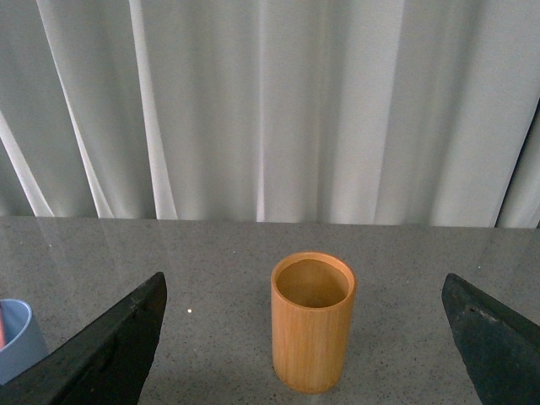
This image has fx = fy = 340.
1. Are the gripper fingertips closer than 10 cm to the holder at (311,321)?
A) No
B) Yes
A)
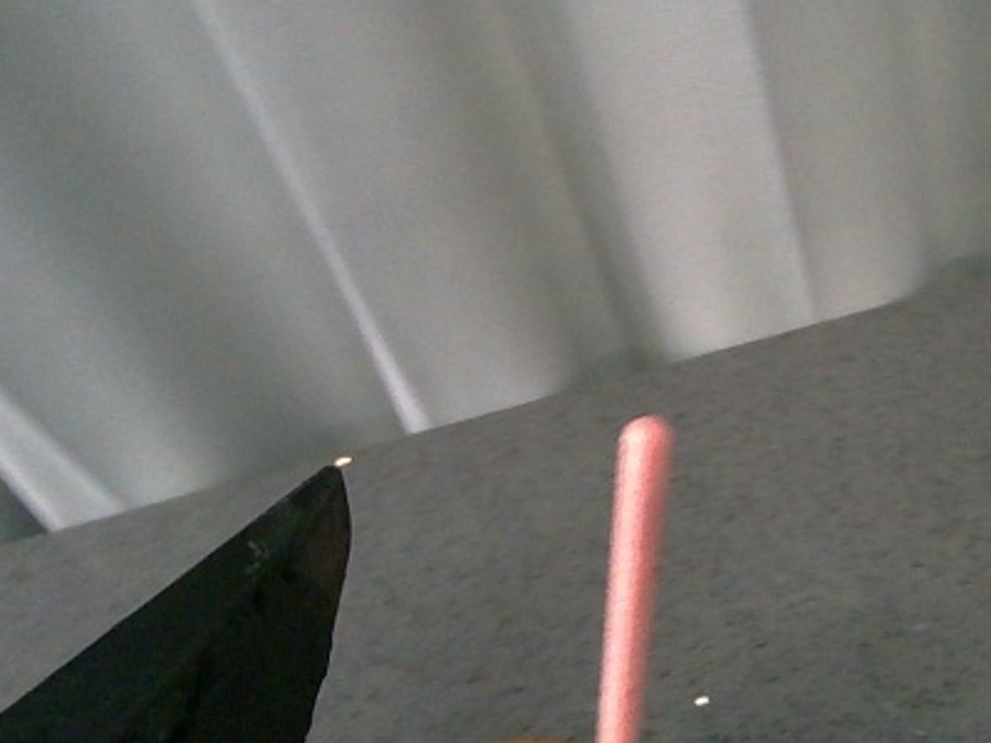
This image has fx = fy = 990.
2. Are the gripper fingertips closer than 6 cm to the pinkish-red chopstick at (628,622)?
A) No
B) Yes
A)
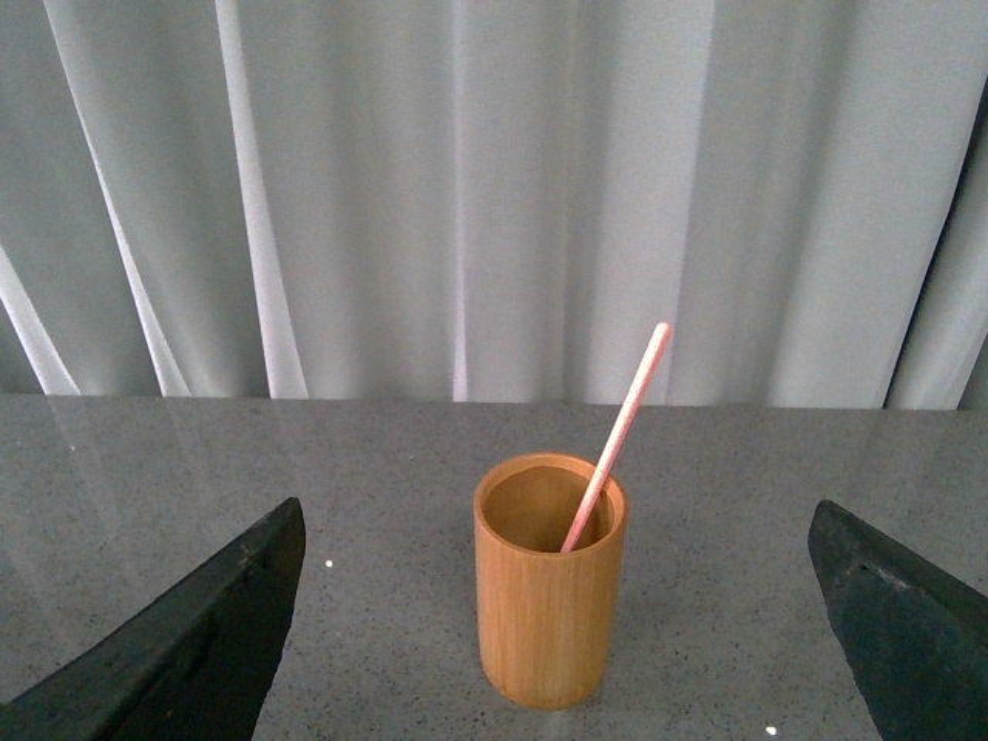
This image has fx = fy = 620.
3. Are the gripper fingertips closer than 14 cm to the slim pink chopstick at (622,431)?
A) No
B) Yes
A)
